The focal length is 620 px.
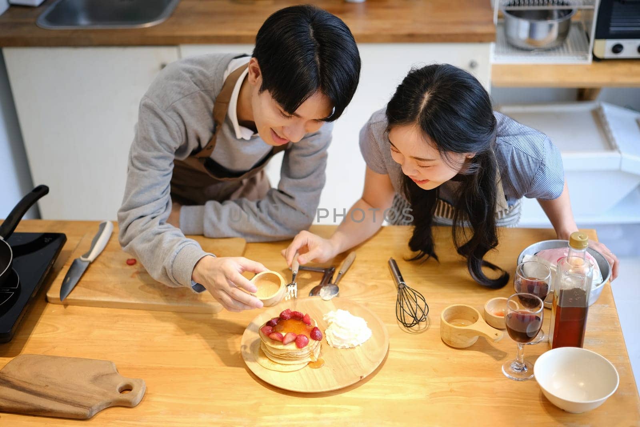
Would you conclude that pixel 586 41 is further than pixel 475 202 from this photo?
Yes

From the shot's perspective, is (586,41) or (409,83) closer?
(409,83)

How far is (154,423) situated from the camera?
3.65 feet

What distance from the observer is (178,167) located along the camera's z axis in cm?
171

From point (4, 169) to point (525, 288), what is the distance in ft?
7.20

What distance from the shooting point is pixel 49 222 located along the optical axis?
5.52 feet

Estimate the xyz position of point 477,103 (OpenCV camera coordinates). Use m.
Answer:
(0.31, -0.22, 1.23)

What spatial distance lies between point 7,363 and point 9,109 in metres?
1.67

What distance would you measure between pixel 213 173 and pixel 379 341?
671mm

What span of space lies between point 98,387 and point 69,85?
1623 millimetres

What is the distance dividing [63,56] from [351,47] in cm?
159

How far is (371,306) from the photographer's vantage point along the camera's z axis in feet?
4.47

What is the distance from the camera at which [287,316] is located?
125 centimetres

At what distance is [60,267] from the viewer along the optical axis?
4.96 ft

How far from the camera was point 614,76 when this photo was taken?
2.37 metres

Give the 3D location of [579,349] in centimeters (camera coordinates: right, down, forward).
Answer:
(47, 25, 113)

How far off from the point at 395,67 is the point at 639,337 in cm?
135

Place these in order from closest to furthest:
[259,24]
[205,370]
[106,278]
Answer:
1. [205,370]
2. [106,278]
3. [259,24]

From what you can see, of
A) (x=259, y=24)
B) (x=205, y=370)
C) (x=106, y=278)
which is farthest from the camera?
(x=259, y=24)

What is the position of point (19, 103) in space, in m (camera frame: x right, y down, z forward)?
(-1.20, -0.44, 2.50)

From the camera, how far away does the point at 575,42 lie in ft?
8.45

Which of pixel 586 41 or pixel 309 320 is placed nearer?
pixel 309 320

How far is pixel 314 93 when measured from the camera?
120 centimetres
